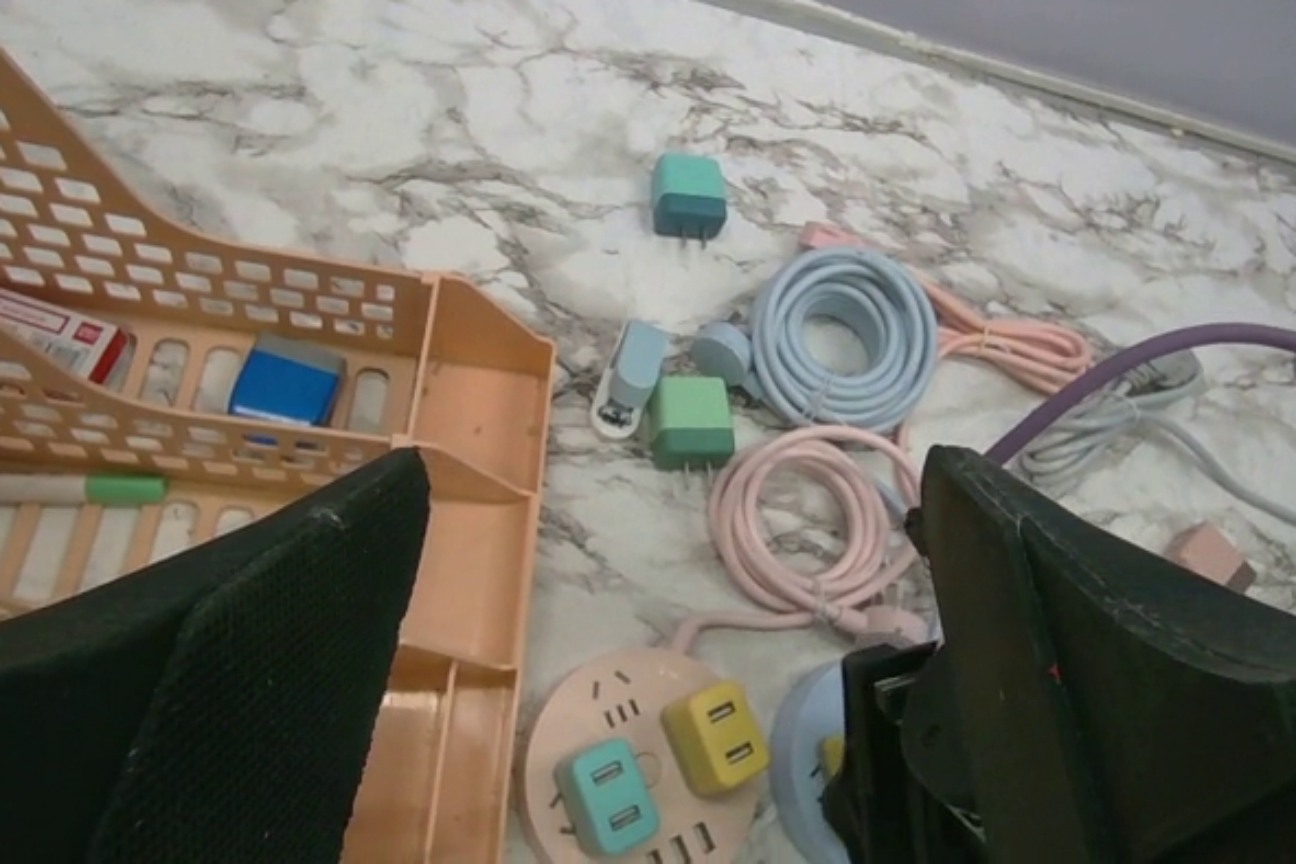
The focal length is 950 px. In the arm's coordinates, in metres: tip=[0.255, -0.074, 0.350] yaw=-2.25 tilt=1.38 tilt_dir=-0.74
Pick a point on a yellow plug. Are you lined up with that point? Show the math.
Yellow plug: at (715, 737)
Spot straight below the gripper: (478, 719)
Gap right in the image ≈ 0.093 m
Gap up in the image ≈ -0.011 m
Image right, in the arm's axes = (cos(yaw), sin(yaw)) = (cos(-2.25), sin(-2.25)) = (-0.628, -0.778)
Image up, in the arm's axes = (-sin(yaw), cos(yaw)) = (0.778, -0.628)
Move = gap right × image right + gap up × image up = 0.093 × (-0.628, -0.778) + (-0.011) × (0.778, -0.628) = (-0.067, -0.065) m
Goal = tip + move = (0.255, -0.074) + (-0.067, -0.065) = (0.188, -0.139) m
Length of the move = √((-0.067)² + (-0.065)²) = 0.093 m
Lined up (within 0.02 m)? 0.093 ≥ 0.02, so no
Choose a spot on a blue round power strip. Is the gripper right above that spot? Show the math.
Blue round power strip: at (805, 722)
Spot straight below the gripper: (478, 719)
Gap right in the image ≈ 0.152 m
Gap up in the image ≈ 0.002 m
Image right, in the arm's axes = (cos(yaw), sin(yaw)) = (cos(-2.25), sin(-2.25)) = (-0.628, -0.778)
Image up, in the arm's axes = (-sin(yaw), cos(yaw)) = (0.778, -0.628)
Move = gap right × image right + gap up × image up = 0.152 × (-0.628, -0.778) + 0.002 × (0.778, -0.628) = (-0.094, -0.120) m
Goal = tip + move = (0.255, -0.074) + (-0.094, -0.120) = (0.161, -0.194) m
Length of the move = √((-0.094)² + (-0.120)²) = 0.152 m
Lined up (within 0.02 m)? 0.152 ≥ 0.02, so no
